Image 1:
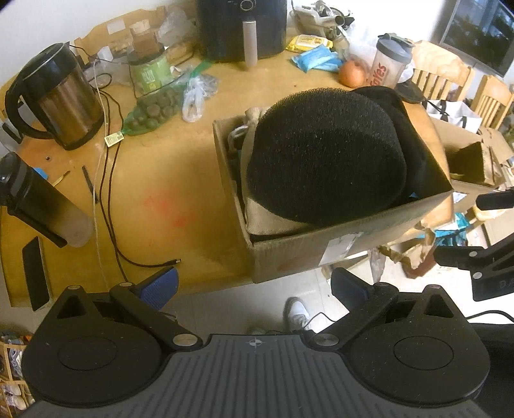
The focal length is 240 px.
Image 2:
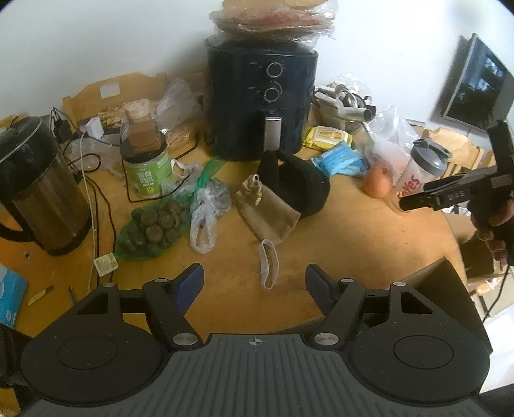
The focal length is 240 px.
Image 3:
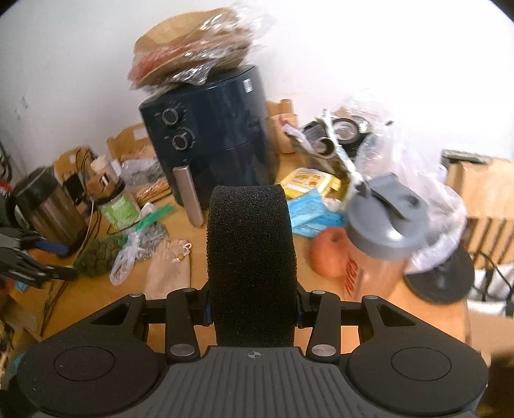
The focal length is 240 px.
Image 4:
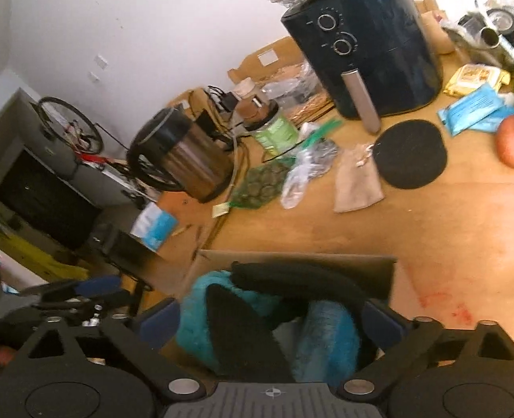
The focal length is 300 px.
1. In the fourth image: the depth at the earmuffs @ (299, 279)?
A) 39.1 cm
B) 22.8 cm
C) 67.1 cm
B
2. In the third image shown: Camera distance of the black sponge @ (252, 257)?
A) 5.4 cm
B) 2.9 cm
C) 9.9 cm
C
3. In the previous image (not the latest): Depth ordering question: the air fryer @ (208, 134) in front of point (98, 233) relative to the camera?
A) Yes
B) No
A
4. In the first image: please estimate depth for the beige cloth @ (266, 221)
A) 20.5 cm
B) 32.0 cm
A
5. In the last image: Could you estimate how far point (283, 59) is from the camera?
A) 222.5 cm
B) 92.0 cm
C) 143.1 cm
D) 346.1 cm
B
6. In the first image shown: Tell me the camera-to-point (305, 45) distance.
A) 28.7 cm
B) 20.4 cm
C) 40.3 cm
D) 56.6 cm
D
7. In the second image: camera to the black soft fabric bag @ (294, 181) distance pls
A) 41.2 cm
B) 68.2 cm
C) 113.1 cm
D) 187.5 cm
A
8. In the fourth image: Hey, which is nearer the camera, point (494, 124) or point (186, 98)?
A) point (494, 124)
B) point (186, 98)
A
